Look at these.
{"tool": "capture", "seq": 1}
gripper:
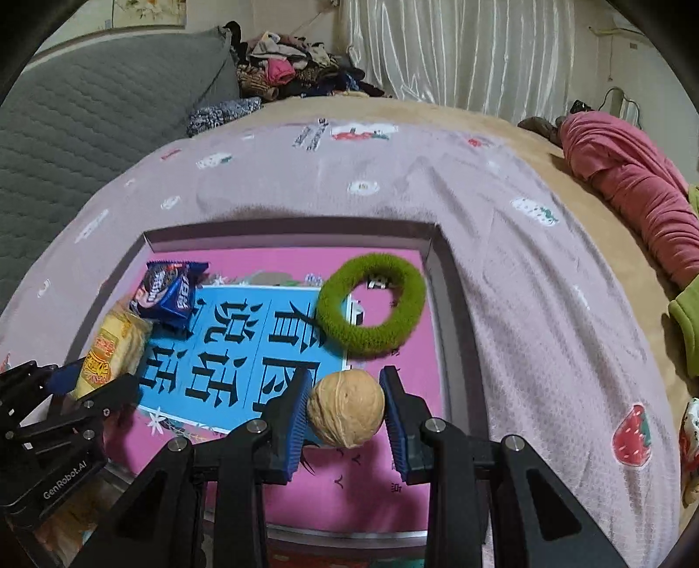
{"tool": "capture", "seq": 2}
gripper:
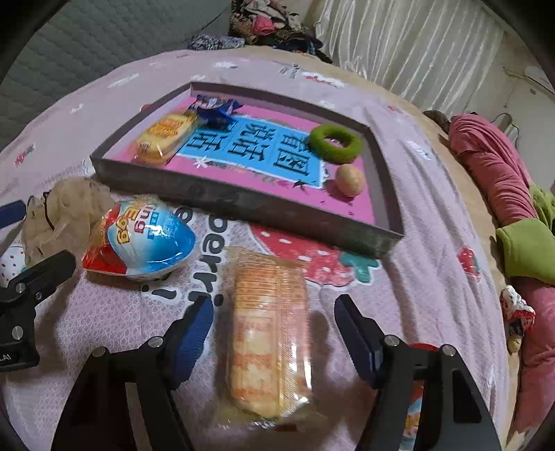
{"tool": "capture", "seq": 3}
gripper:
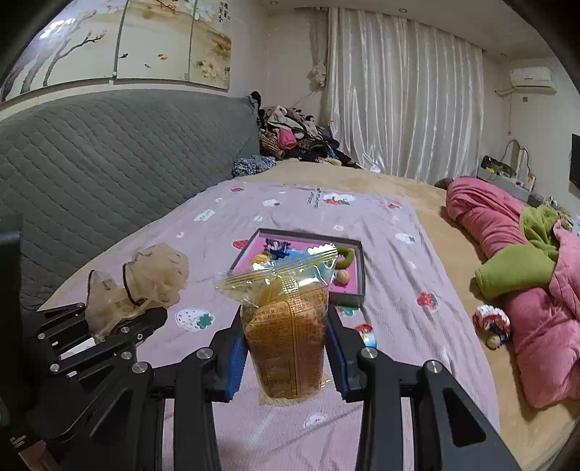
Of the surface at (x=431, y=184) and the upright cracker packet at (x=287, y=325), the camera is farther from the surface at (x=431, y=184).
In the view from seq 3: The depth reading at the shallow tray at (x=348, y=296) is forty-four centimetres.
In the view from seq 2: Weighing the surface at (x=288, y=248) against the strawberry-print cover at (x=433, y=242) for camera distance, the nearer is the surface at (x=288, y=248).
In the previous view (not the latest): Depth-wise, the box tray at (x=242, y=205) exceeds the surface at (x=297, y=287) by five centimetres.
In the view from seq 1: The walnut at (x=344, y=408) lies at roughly nine centimetres from the camera.
